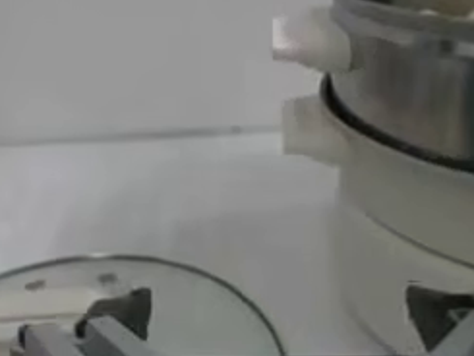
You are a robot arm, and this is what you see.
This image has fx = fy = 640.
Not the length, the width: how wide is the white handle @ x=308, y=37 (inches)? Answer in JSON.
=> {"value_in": 1.7}
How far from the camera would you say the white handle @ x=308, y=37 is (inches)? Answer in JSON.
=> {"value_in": 14.4}
